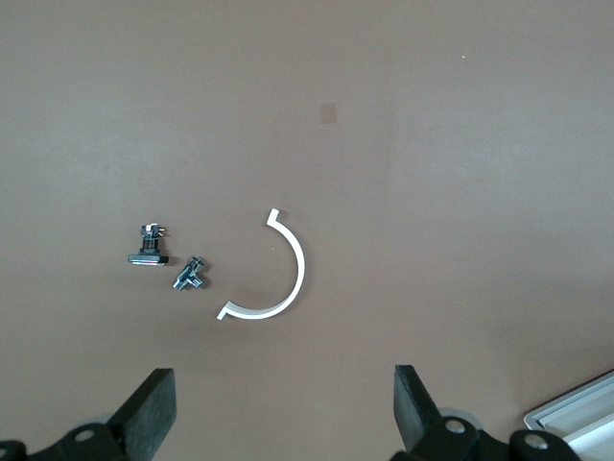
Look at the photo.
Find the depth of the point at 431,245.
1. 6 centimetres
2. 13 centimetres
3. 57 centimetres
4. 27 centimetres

3

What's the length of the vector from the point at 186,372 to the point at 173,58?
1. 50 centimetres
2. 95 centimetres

1

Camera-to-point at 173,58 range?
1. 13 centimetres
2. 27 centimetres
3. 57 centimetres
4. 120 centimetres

3

